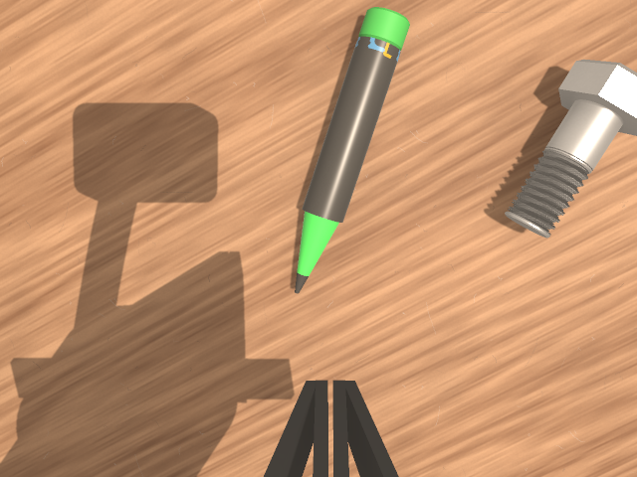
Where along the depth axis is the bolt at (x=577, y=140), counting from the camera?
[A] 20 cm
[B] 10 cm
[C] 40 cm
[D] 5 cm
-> A
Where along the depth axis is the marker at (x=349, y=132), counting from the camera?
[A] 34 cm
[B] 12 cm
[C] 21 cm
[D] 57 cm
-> C
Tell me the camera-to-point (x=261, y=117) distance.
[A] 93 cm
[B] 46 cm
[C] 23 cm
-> C
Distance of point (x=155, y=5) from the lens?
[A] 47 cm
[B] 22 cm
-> B
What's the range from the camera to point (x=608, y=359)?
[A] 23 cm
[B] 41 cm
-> A
